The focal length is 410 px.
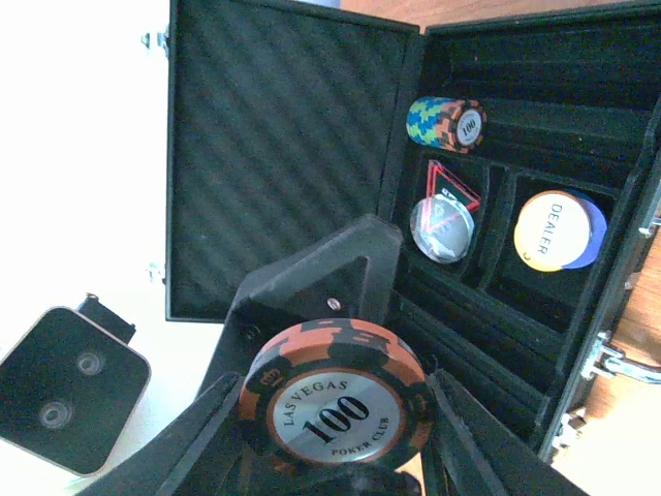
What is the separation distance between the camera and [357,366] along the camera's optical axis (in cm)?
7.7

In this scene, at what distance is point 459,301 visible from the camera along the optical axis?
0.356 m

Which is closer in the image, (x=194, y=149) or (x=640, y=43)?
(x=640, y=43)

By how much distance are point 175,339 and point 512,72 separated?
539 millimetres

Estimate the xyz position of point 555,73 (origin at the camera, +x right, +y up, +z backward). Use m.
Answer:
(0.152, 0.118, -0.272)

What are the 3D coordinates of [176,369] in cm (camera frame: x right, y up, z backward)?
(-23.5, -18.5, -61.0)

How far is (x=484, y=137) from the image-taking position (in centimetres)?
32.2

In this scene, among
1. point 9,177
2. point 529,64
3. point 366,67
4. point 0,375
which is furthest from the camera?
point 9,177

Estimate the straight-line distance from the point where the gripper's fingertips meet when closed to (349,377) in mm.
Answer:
19

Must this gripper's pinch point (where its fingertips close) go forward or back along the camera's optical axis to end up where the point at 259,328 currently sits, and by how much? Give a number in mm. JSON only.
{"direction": "forward", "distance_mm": 72}

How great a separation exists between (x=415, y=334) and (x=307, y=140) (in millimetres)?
219

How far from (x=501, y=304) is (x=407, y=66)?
0.225 meters

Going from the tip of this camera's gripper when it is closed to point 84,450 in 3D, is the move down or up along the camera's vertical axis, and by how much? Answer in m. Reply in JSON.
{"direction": "down", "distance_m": 0.040}

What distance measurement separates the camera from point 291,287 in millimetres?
151

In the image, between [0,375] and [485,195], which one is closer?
[0,375]

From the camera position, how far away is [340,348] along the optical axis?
0.076 m

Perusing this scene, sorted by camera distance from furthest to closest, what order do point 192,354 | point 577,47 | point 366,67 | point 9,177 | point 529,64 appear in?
1. point 192,354
2. point 9,177
3. point 366,67
4. point 529,64
5. point 577,47

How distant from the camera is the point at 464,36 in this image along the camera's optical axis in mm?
322

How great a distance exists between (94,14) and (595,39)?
1.552 ft

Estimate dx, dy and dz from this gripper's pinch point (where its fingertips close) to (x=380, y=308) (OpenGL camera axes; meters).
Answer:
(0.017, 0.012, -0.052)

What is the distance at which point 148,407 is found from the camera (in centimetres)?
60.6

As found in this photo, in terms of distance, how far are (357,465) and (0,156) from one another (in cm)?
51.7

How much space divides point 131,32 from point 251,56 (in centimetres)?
20.6

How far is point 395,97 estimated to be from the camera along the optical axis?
1.241 feet

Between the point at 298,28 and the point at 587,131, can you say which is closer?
the point at 587,131

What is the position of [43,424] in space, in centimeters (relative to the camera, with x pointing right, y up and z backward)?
(-10.0, -6.2, -13.9)

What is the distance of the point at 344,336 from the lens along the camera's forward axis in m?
0.078
